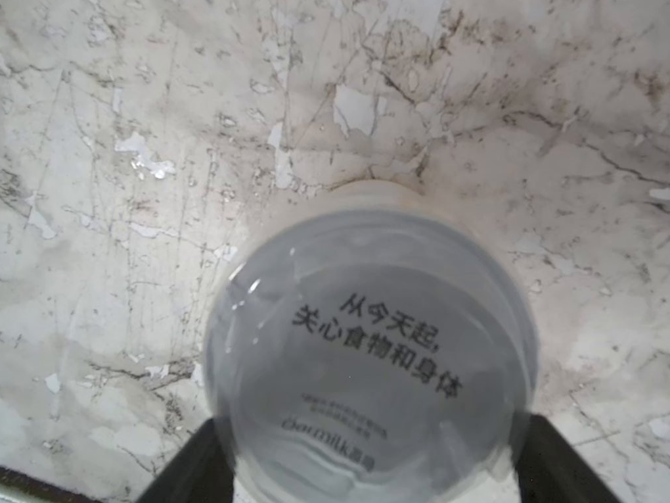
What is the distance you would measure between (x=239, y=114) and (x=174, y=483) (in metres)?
0.09

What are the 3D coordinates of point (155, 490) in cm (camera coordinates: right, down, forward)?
(-3.0, 3.7, 8.2)

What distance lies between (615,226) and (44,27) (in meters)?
0.19

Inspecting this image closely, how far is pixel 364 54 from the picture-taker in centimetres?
12.5

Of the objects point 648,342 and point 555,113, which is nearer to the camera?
point 555,113

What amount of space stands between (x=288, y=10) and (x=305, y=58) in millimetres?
13

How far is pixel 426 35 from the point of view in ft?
0.40

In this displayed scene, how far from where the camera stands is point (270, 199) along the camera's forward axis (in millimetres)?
145

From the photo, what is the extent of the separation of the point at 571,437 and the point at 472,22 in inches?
5.76

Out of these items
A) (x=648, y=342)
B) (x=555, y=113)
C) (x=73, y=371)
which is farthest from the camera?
(x=73, y=371)

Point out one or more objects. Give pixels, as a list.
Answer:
- eighth cup [371, 370]

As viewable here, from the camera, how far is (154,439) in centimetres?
18.7

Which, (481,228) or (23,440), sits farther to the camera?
(23,440)

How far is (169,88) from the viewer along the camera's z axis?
134 millimetres

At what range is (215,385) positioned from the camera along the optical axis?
0.326 feet

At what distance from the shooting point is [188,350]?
170mm

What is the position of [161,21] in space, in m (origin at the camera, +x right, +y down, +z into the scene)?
(-0.051, -0.063, 0.126)

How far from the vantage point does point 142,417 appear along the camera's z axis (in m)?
0.18
